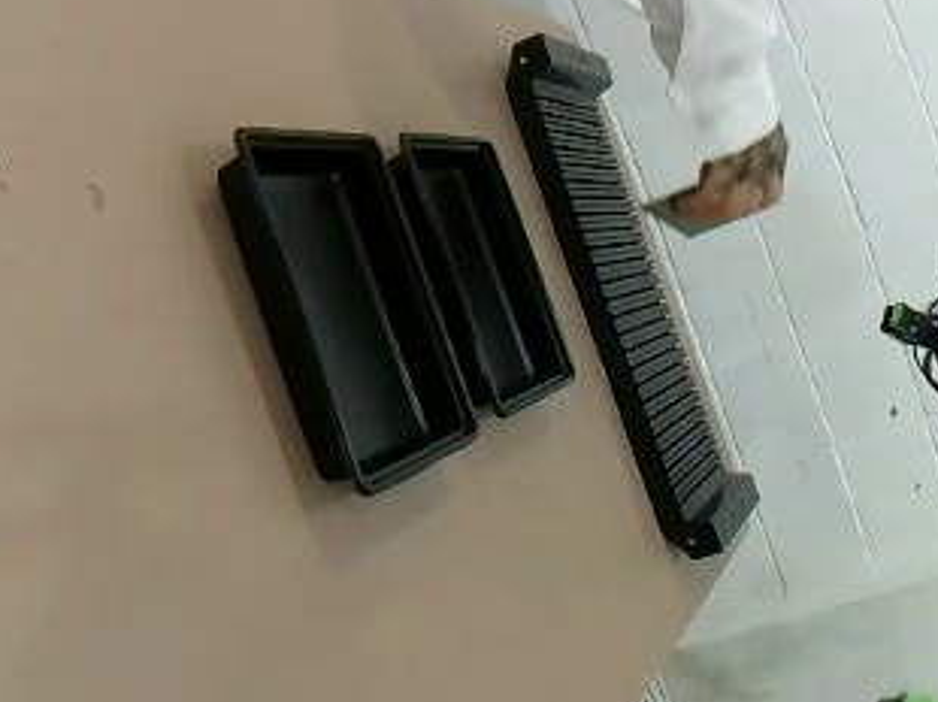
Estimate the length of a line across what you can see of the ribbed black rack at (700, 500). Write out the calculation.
Real size ≈ 47.1 cm
Edges: (541, 37), (721, 548)
Apparent size = √((721 - 541)² + (548 - 37)²) = 542 px
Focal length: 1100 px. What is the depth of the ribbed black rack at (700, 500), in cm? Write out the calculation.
Depth = focal length × real size / apparent size = 1100 × 47.1 / 542 = 95.6 cm
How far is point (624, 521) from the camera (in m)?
0.868
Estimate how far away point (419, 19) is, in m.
0.792
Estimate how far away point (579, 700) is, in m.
0.704
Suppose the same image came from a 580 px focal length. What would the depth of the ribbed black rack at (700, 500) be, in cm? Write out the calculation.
Depth = focal length × real size / apparent size = 580 × 47.1 / 542 = 50.4 cm
